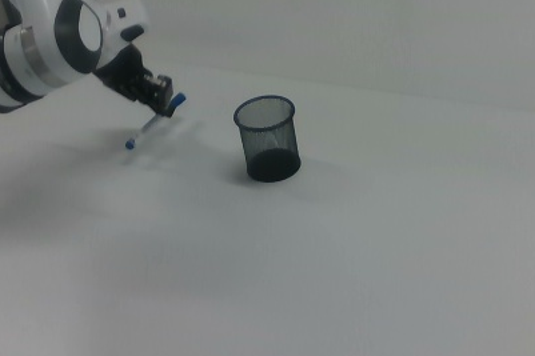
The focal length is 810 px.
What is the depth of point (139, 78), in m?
1.215
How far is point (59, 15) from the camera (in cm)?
102.8
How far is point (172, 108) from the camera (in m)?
1.308
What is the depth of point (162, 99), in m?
1.247
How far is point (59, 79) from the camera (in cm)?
103.8
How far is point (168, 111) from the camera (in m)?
1.300
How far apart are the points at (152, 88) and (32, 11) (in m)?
0.278
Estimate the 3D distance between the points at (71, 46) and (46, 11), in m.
0.057
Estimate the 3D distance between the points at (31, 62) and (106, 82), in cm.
19.2
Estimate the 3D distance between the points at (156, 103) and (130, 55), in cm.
11.0
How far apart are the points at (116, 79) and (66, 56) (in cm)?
18.2
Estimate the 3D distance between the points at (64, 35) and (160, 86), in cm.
23.0
